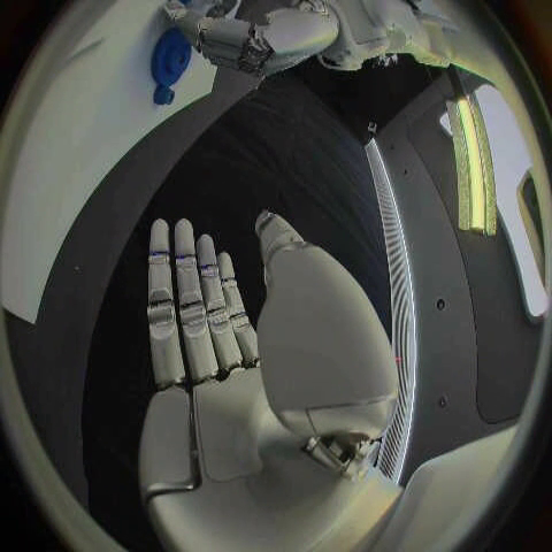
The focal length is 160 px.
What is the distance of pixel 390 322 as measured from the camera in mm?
1294
